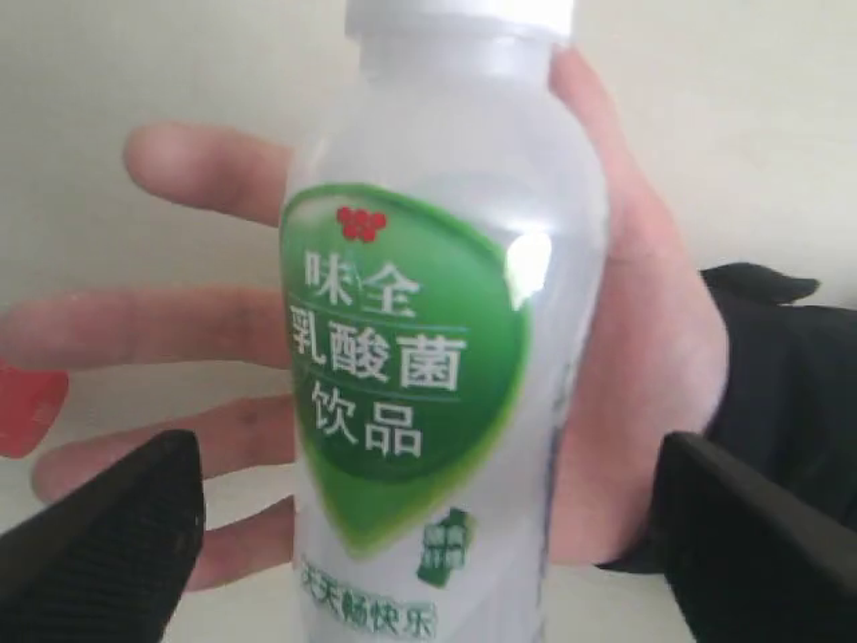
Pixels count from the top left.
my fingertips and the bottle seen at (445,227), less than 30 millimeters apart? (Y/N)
N
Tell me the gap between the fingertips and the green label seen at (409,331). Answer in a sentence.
The green label seen at (409,331) sits 3.3 centimeters from the gripper's fingertips.
